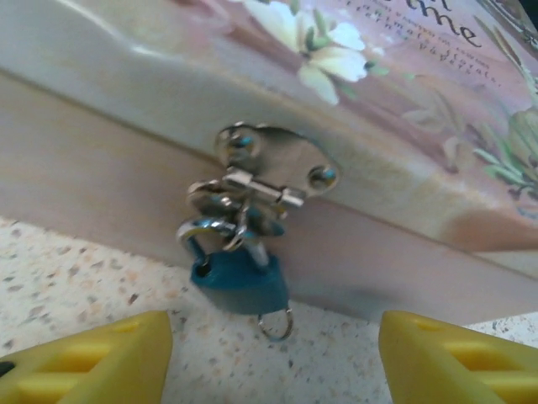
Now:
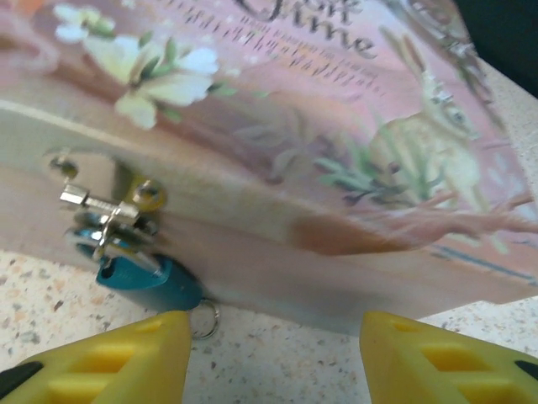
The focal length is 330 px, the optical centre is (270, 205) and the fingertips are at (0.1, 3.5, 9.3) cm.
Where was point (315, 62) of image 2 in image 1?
[438, 47]
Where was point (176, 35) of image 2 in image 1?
[319, 6]
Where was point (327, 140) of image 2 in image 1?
[475, 129]
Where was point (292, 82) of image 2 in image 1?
[427, 65]
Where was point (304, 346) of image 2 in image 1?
[373, 344]
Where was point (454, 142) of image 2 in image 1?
out of view
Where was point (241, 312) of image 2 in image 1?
[311, 309]
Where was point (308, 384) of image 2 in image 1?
[381, 383]
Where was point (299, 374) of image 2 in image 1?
[371, 372]
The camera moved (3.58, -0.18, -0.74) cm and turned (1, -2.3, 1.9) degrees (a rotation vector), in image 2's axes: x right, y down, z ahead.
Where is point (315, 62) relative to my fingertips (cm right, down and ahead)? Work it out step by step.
Match in image 1: (438, 47)
Lens distortion: small
With the camera's turn undone = (438, 47) rotated by (-1, 2.3, -1.9) degrees = (448, 45)
Shift in x = 448 - 315 = 133 px
Pixels from centre = 448 - 270 = 178 px
Depth = (focal length * move right - pixels from centre * move ahead) / shift = (330 * 3.58 - 178 * (-0.74)) / 133 = (1181.4 - (-131.72)) / 133 = 1313.12 / 133 = 9.9 cm
Right of the camera = (x - centre x) * depth / focal length = (315 - 270) * 9.9 / 330 = 1.4 cm
Down from the camera = (y - centre y) * depth / focal length = (62 - 205) * 9.9 / 330 = -4.3 cm
From the fingertips = (right, down, depth) - fingertips = (1.4, -4.3, 9.9) - (0.1, 3.5, 9.3) = (1.3, -7.8, 0.6) cm
Between the fingers? no
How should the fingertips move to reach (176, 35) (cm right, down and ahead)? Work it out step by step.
Match in image 1: (319, 6)
Lens distortion: small
With the camera's turn undone = (319, 6) rotated by (-1, 2.3, -1.9) degrees = (326, 11)
Shift in x = 326 - 176 = 150 px
Pixels from centre = 326 - 270 = 56 px
Depth = (focal length * move right - pixels from centre * move ahead) / shift = (330 * 3.58 - 56 * (-0.74)) / 150 = (1181.4 - (-41.44)) / 150 = 1222.84 / 150 = 8.2 cm
Right of the camera = (x - centre x) * depth / focal length = (176 - 270) * 8.2 / 330 = -2.3 cm
Down from the camera = (y - centre y) * depth / focal length = (35 - 205) * 8.2 / 330 = -4.2 cm
From the fingertips = (right, down, depth) - fingertips = (-2.3, -4.2, 8.2) - (0.1, 3.5, 9.3) = (-2.4, -7.7, -1.1) cm
Between the fingers? no
